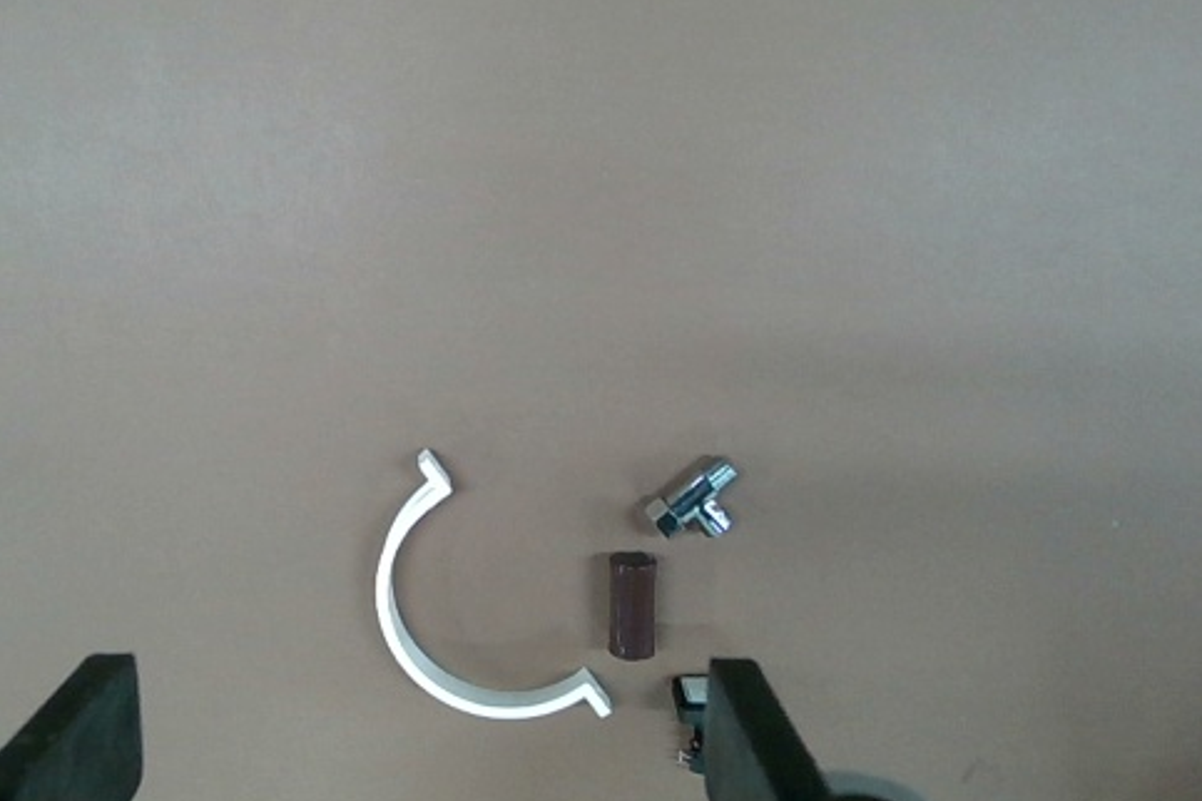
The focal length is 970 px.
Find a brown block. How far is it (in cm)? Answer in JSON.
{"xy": [628, 600], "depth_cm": 59.5}
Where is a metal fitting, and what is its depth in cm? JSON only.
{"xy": [700, 498], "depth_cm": 58.7}
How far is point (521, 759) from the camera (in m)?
0.63
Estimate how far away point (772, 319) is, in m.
0.59
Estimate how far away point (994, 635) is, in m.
0.61
